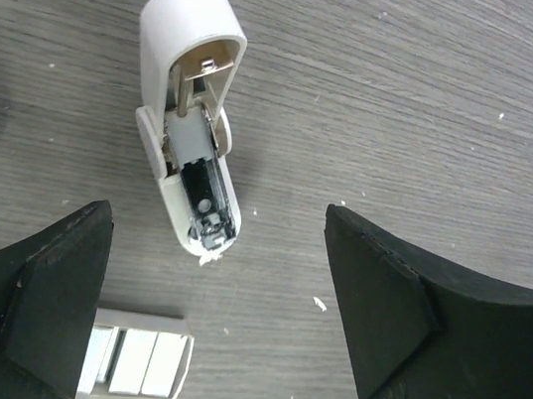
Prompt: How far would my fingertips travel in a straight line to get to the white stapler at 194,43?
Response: 7.1 centimeters in a straight line.

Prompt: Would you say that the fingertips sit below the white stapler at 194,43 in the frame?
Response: Yes.

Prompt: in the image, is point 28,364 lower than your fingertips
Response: Yes.

